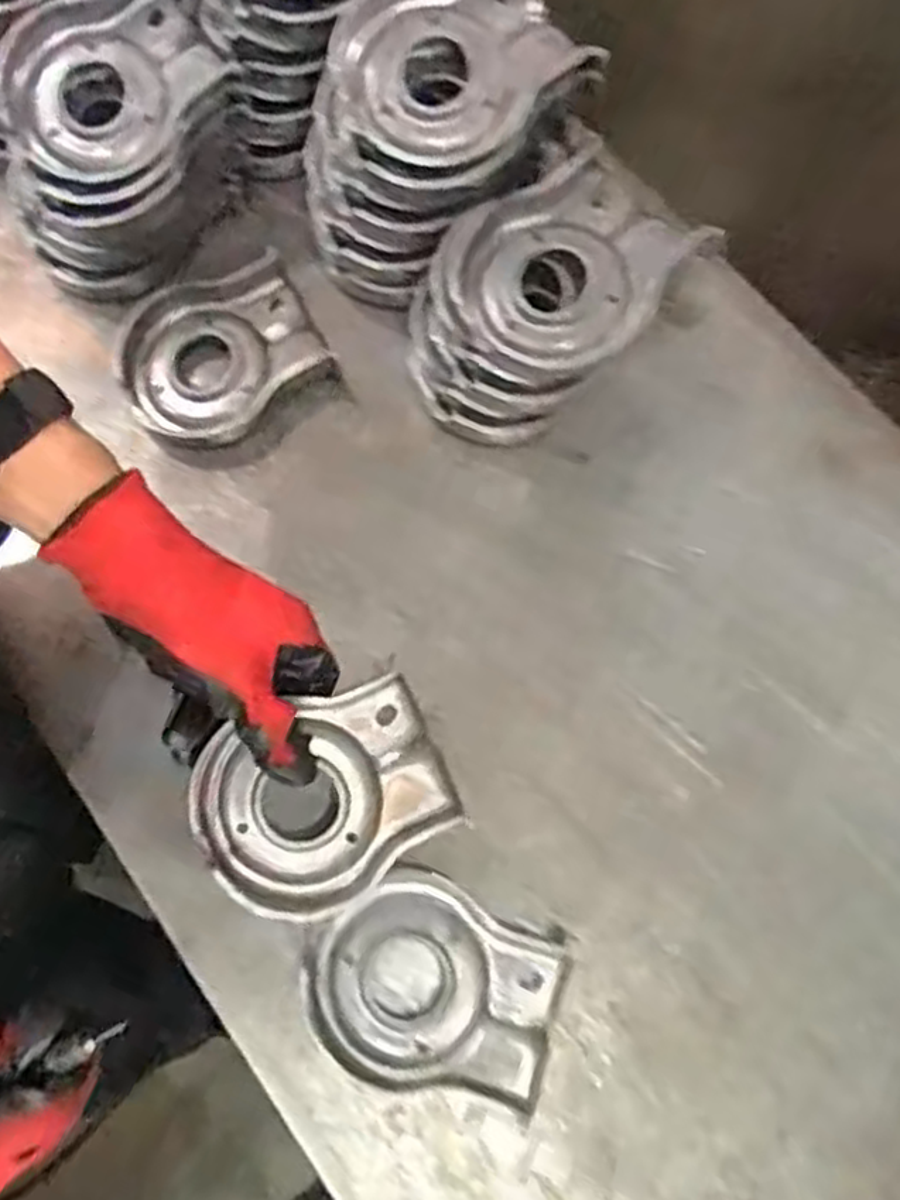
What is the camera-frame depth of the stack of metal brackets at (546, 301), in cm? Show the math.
Edges: (428, 413), (650, 191)
Real size parallel to the image plane ≈ 18.0 cm
Apparent size = √((650 − 428)² + (413 − 191)²) = 314 px
Focal length ≈ 940 px
Depth = focal length × real size ÷ apparent size = 940 × 18.0 ÷ 314 = 53.9 cm
